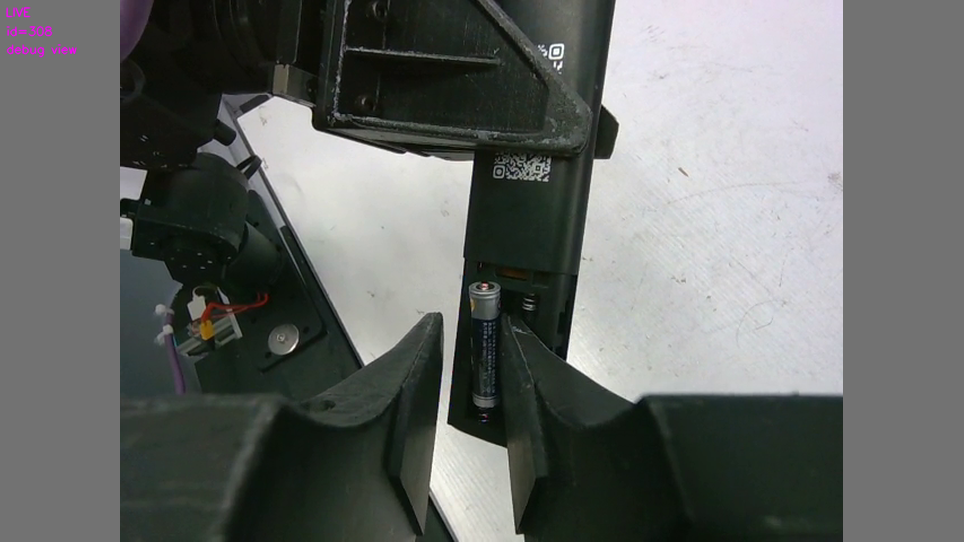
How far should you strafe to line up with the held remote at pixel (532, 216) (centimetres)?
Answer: I'd say 1.9cm right.
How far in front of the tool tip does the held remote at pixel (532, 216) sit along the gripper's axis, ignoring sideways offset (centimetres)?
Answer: Around 1.7cm to go.
